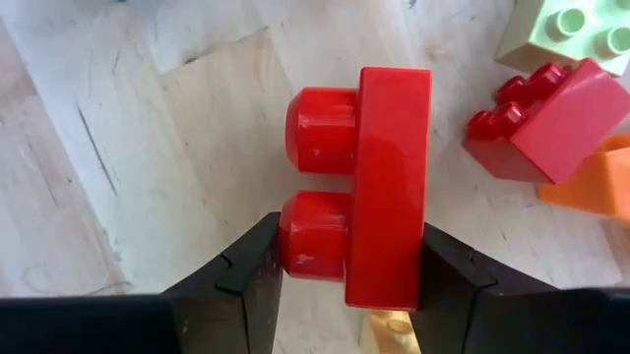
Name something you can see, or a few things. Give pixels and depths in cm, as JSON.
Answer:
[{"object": "red two-stud block", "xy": [379, 187], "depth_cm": 8.1}, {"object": "stud", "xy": [294, 245], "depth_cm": 8.6}, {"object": "orange block", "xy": [600, 187], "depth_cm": 9.1}, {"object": "red-pink block", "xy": [556, 117], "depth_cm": 8.7}, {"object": "light green block", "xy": [565, 35], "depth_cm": 9.5}]

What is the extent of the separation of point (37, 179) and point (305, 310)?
11.6 centimetres

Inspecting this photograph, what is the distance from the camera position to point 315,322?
0.409 feet

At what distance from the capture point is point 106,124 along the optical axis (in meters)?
0.122

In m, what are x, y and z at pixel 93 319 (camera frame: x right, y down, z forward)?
(-0.023, 0.015, 0.033)

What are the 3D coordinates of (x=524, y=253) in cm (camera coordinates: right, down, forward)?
(8.0, 3.0, 12.1)

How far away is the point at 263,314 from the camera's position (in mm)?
75

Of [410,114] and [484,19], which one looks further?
[484,19]

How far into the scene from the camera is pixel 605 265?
0.121m

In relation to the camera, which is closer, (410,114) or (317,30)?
(410,114)

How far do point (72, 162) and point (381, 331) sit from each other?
5.10 inches

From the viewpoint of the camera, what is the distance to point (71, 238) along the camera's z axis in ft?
0.408

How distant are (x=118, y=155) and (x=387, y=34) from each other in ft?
0.366

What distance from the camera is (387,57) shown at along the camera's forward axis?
0.387 ft

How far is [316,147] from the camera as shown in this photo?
89 millimetres

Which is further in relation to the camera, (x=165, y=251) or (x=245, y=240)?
(x=165, y=251)

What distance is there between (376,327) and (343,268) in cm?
3.5

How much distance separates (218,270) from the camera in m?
0.066
